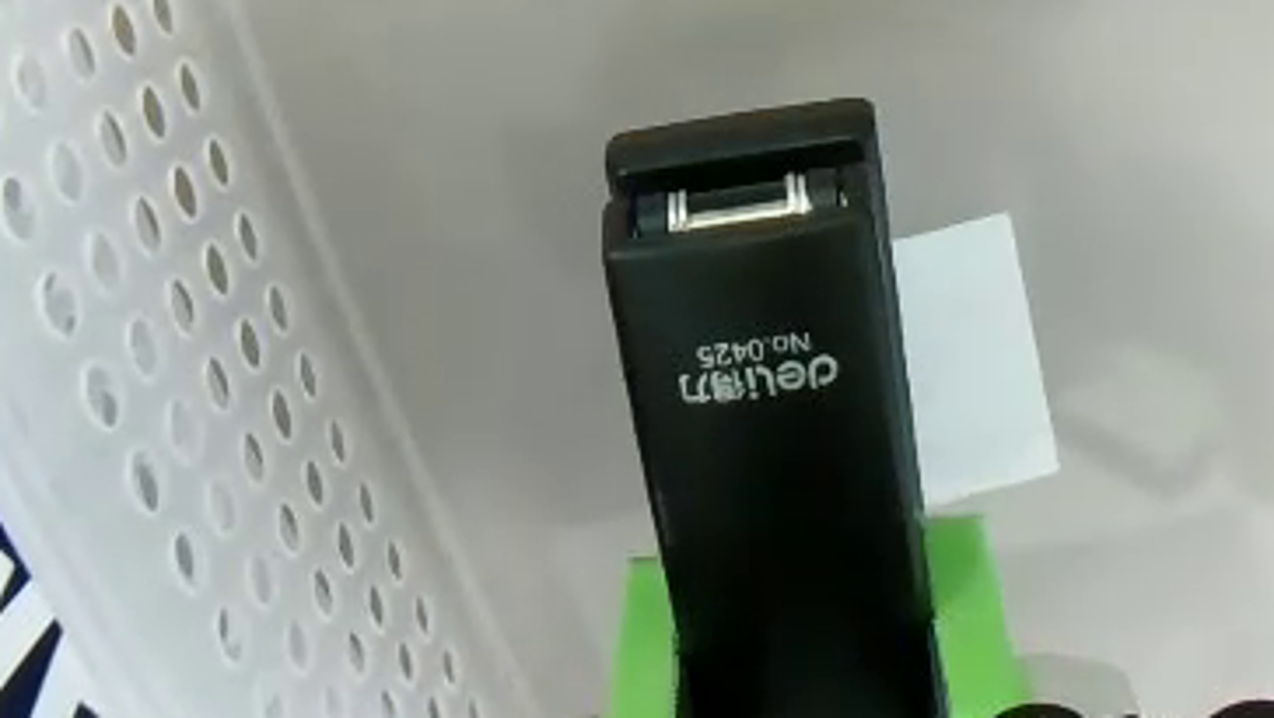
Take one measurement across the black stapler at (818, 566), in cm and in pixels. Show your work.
Real size ≈ 2.7 cm
Edges: (669, 585), (926, 553)
Apparent size = sqrt((926 - 669)^2 + (585 - 553)^2) = 259 px
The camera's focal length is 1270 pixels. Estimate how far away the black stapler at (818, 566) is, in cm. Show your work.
Distance = focal length * real size / apparent size = 1270 * 2.7 / 259 = 13.2 cm
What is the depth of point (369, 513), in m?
0.196
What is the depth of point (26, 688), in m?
0.180
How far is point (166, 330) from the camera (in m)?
0.153
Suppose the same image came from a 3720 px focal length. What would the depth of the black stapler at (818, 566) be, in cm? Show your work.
Distance = focal length * real size / apparent size = 3720 * 2.7 / 259 = 38.8 cm
